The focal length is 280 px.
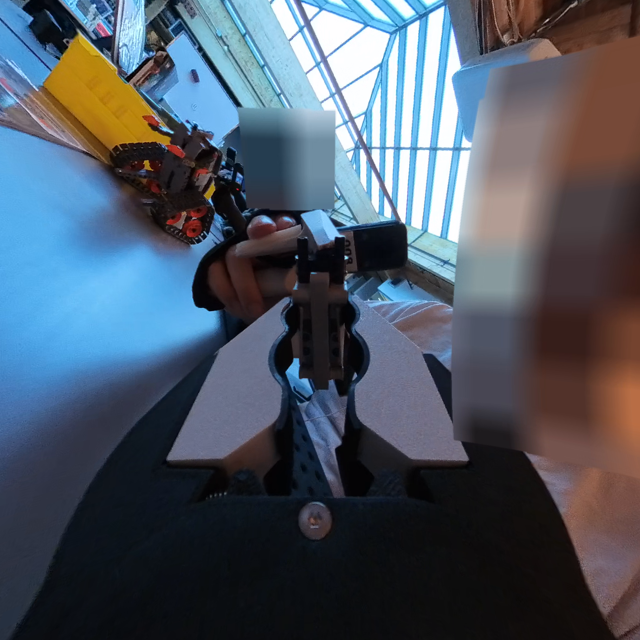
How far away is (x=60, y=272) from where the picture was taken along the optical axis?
0.20 meters

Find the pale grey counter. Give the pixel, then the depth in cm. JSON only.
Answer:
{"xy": [77, 296], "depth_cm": 19.8}

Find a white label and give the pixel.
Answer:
[350, 252]

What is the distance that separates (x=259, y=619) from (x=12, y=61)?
0.73 meters

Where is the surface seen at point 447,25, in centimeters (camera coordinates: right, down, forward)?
(198.7, -458.8, 446.7)

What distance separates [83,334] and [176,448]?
161mm

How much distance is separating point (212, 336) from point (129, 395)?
0.532ft

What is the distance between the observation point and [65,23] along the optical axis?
3.19 m

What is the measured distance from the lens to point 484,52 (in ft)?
6.90

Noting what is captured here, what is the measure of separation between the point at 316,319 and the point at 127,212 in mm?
403

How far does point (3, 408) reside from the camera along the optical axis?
0.12 m

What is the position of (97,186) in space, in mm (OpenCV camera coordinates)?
(-285, -170, 368)

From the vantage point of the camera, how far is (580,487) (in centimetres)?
24.8

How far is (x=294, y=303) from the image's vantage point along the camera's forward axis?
125 mm

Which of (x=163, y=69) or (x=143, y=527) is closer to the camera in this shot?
(x=143, y=527)

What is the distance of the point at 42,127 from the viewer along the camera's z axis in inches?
13.48

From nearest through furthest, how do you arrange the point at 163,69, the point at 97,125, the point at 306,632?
the point at 306,632 < the point at 97,125 < the point at 163,69

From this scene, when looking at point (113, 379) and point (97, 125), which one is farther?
point (97, 125)

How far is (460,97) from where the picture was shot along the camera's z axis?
216.7cm
